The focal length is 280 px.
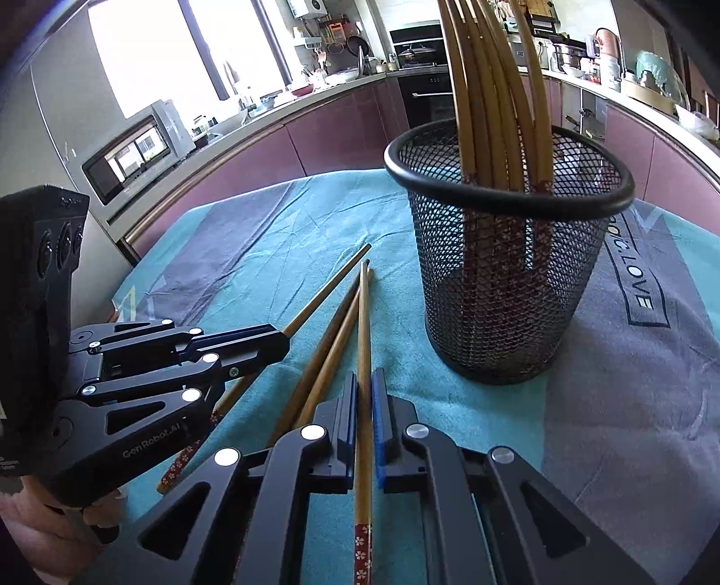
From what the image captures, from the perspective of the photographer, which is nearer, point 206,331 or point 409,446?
point 409,446

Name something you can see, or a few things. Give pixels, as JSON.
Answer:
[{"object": "mesh cup", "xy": [509, 288]}]

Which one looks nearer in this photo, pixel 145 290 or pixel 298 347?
pixel 298 347

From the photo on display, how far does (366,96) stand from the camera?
1.396m

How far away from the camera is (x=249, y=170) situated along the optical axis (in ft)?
2.463

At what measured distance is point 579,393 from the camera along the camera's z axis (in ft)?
0.319

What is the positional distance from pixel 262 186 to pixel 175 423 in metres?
0.913

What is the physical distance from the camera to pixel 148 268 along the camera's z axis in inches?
13.06

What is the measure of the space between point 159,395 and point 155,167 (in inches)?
34.70

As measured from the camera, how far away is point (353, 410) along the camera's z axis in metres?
0.088

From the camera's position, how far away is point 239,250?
25.8 cm

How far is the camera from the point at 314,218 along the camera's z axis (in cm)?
25.2

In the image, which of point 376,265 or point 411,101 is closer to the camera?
point 376,265

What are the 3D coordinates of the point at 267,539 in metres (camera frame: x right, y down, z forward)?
(-0.019, 0.046, 0.039)

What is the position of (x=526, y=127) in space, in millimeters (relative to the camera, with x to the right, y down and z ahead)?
(68, -76, 80)

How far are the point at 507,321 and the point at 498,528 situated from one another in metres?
0.067

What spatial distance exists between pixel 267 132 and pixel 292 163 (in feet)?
0.568

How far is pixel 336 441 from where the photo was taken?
7.4cm
